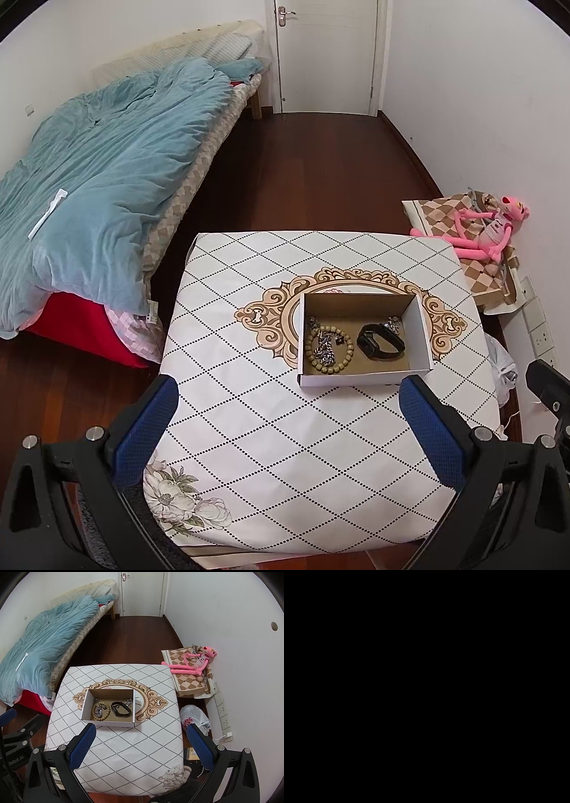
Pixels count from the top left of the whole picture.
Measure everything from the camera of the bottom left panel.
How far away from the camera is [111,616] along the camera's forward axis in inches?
71.79

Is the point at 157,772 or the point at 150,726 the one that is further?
the point at 150,726

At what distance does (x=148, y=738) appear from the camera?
0.36 meters

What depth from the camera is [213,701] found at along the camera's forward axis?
2.335ft

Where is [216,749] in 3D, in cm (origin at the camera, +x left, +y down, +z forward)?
(-5.9, 4.5, 6.3)

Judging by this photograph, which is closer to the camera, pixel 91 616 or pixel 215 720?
pixel 215 720

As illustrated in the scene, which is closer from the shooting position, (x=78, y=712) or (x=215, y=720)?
(x=78, y=712)

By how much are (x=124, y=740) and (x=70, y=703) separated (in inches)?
11.53

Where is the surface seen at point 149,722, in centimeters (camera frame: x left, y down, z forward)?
(-2.9, 10.7, 39.0)

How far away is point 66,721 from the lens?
1.213 feet

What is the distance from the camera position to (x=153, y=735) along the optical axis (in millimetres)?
364

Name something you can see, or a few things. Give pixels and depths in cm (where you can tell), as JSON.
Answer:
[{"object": "patterned table", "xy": [131, 749], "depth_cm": 33.6}, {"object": "white plastic bag", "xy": [194, 718], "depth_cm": 68.7}, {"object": "wooden bead bracelet", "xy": [104, 717]}, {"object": "open cardboard box", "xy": [85, 705], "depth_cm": 34.6}, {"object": "black wristband", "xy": [121, 709], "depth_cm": 41.0}, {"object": "pink plush toy", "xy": [193, 662]}]

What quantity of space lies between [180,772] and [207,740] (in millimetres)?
328

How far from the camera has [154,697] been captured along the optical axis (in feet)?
1.45

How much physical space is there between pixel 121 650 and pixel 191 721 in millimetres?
1116

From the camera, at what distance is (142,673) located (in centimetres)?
51.0

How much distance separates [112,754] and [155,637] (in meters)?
1.58

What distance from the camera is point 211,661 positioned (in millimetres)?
716
